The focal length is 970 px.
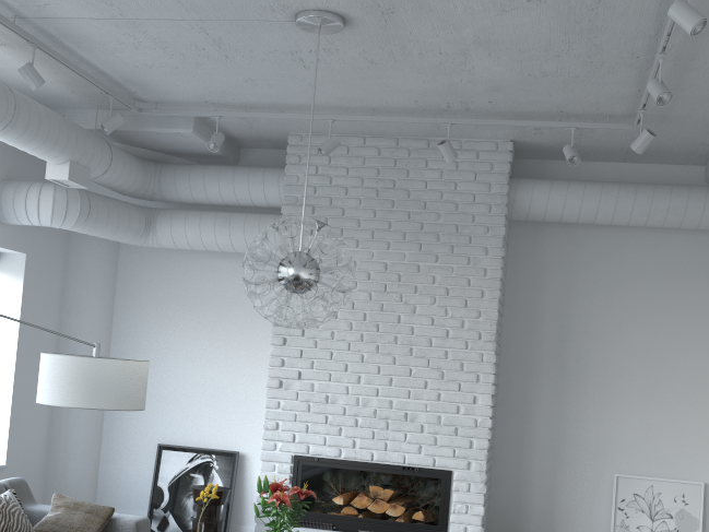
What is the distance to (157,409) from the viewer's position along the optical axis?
7871mm

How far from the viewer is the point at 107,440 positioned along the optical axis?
792 cm

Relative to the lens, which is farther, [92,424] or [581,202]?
[92,424]

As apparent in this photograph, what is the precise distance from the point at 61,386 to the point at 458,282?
370cm

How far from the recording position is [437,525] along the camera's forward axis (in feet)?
22.1

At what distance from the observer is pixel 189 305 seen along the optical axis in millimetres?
7919

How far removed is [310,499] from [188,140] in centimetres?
279

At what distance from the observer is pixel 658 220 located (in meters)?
6.86

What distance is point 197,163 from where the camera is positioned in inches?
317

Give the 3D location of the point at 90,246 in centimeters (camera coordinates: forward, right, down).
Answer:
(790, -214, -16)

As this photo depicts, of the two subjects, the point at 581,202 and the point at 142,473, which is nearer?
the point at 581,202

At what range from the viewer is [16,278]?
7.27 m

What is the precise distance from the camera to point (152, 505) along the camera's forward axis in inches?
301

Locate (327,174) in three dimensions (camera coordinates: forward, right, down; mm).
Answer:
(7208, -201, -675)

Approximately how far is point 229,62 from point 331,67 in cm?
60

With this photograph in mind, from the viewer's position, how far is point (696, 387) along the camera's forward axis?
7073 mm

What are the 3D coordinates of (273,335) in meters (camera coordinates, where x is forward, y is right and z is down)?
(7.15, -0.60, 0.52)

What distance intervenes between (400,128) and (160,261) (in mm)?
2405

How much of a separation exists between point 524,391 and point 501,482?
710 millimetres

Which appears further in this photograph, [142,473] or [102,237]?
[142,473]

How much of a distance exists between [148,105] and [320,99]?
52.4 inches
